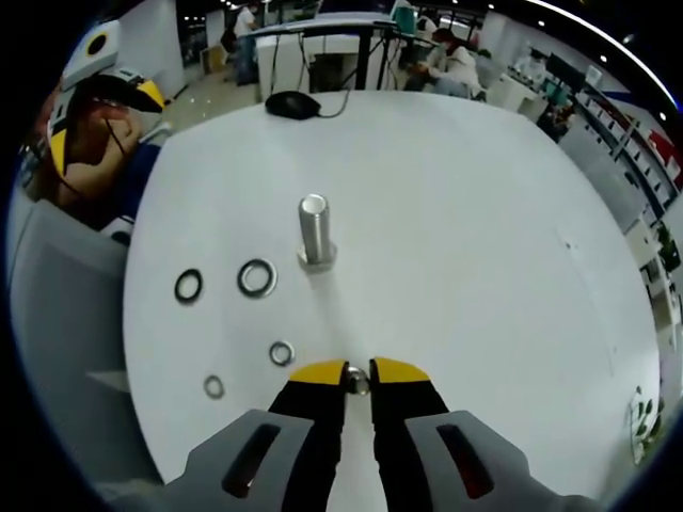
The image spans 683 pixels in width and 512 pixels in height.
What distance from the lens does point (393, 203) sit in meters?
0.230

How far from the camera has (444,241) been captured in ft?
0.691

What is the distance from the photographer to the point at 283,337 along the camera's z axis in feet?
0.518

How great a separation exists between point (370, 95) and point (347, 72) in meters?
1.936

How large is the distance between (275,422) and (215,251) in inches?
7.18

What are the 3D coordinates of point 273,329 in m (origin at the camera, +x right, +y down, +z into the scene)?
(-0.058, 0.053, 0.160)

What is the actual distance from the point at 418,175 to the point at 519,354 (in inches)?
9.14

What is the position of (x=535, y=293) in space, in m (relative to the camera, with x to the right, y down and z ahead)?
(0.208, 0.039, 0.188)

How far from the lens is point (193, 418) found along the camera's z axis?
114 mm

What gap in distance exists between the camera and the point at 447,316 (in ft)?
0.568

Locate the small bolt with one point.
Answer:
(360,380)

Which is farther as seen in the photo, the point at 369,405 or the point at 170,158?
the point at 170,158

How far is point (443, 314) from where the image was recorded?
174 mm

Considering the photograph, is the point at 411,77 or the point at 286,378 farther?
the point at 411,77

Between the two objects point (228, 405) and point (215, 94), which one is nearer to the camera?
point (228, 405)

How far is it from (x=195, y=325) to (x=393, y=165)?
0.905ft

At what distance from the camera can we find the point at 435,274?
192 millimetres

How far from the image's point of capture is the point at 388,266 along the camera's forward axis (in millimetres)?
193
